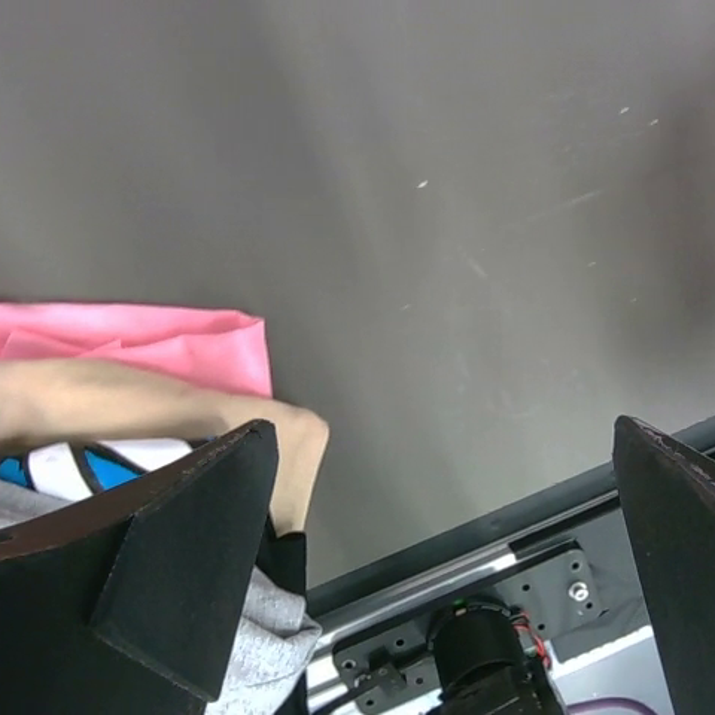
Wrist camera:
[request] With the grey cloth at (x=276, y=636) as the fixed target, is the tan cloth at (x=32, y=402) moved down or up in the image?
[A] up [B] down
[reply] B
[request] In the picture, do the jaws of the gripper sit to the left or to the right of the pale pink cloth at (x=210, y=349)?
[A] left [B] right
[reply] B
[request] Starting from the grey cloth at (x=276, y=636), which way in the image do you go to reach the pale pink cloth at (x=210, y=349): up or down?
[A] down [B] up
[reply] B
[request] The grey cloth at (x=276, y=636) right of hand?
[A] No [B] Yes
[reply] A
